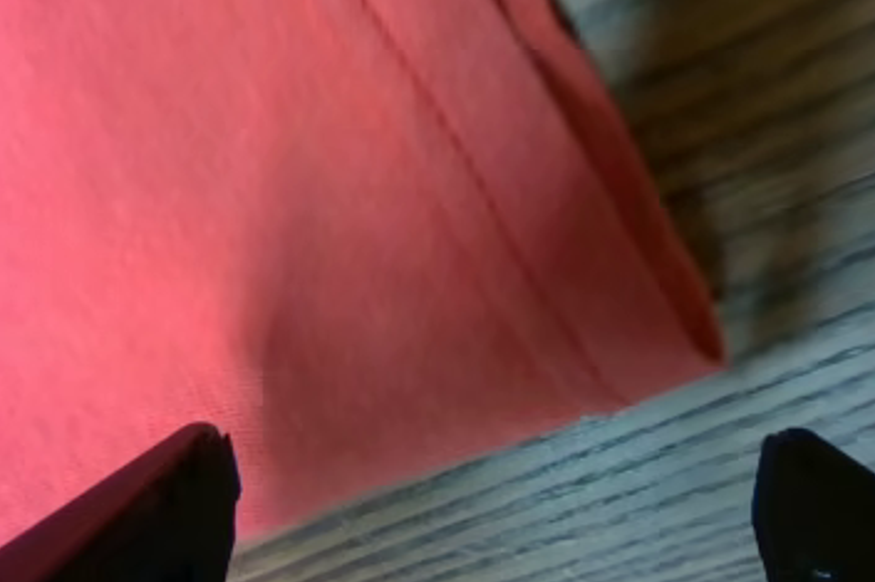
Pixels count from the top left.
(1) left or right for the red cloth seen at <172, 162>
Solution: Left
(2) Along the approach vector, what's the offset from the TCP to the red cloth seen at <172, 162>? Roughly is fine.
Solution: Approximately 1in
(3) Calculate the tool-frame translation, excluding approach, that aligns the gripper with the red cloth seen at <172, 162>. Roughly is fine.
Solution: 2in left / 1in up
